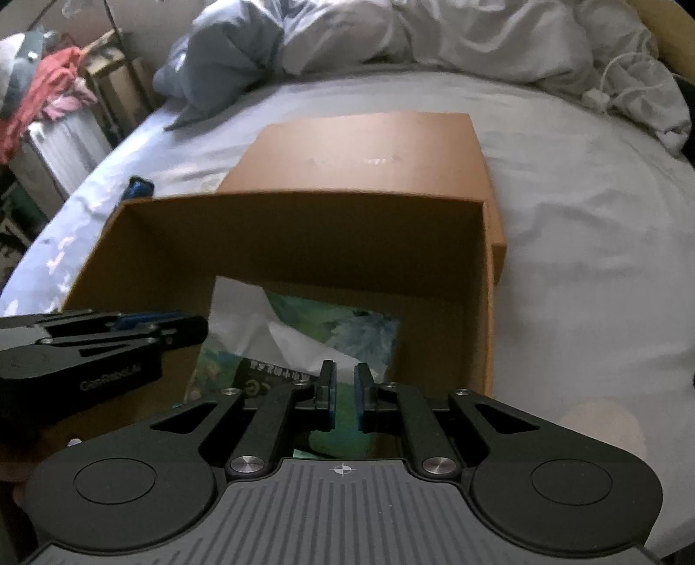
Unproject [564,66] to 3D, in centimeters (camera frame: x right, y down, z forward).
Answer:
(44.1, -45.3, 42.2)

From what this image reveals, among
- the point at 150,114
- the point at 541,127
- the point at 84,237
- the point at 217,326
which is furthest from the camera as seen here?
the point at 150,114

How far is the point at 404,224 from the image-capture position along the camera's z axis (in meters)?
0.186

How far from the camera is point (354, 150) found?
0.332 meters

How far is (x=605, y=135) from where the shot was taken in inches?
14.88

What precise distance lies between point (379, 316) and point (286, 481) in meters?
0.154

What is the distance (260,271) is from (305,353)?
10.8cm

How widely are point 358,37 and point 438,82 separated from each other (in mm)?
228

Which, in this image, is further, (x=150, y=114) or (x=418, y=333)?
(x=150, y=114)

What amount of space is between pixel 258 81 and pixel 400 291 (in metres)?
0.779

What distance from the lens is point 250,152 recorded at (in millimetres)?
372

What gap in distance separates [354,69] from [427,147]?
19.51 inches

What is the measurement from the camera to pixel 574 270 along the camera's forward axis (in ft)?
0.808

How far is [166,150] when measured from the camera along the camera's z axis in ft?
1.967

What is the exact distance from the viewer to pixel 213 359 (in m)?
0.200

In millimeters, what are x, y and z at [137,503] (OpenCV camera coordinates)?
(-35, 36, 38)

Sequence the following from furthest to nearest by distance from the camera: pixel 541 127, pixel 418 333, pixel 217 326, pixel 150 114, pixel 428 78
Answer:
pixel 150 114
pixel 428 78
pixel 541 127
pixel 418 333
pixel 217 326

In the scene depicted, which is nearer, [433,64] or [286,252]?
[286,252]

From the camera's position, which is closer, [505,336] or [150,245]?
[505,336]

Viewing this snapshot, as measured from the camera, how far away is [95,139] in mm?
907

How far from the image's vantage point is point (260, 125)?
54.1cm

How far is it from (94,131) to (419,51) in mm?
1214

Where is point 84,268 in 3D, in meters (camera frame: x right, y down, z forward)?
(-0.204, -0.018, 0.195)
